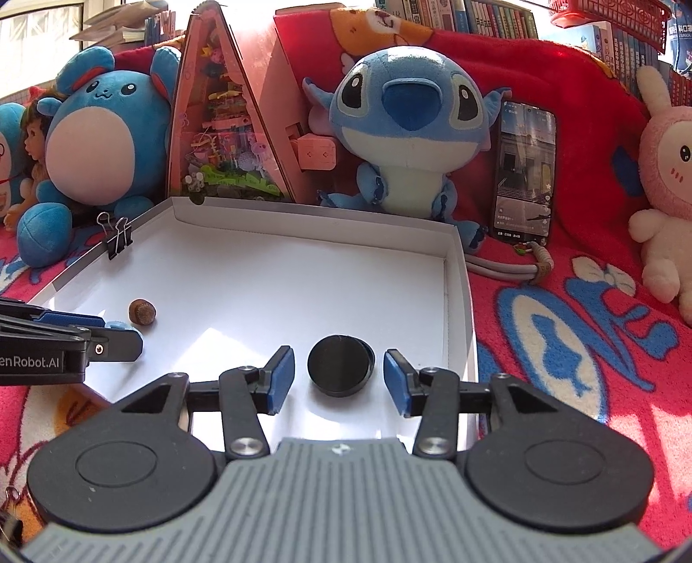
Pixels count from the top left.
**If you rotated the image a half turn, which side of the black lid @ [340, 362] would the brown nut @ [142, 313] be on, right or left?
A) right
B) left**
A)

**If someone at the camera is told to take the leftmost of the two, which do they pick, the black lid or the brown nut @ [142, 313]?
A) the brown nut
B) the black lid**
A)

